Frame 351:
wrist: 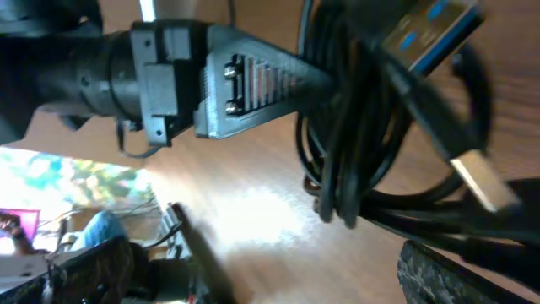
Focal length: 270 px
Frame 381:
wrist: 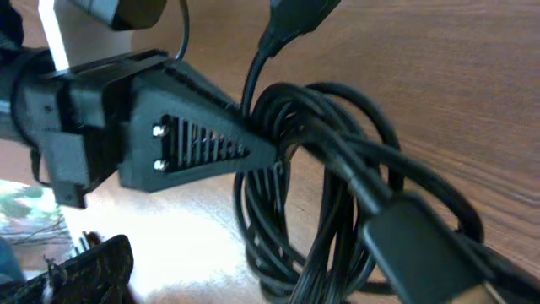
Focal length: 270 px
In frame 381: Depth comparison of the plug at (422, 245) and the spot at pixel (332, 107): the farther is the spot at pixel (332, 107).
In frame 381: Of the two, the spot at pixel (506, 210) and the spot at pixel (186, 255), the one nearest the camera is the spot at pixel (506, 210).
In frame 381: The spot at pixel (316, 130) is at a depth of 108 millimeters.
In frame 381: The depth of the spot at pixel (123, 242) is 90 millimeters.
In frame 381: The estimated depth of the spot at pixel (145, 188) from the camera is 151 millimeters.
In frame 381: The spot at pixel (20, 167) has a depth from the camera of 716 millimeters.
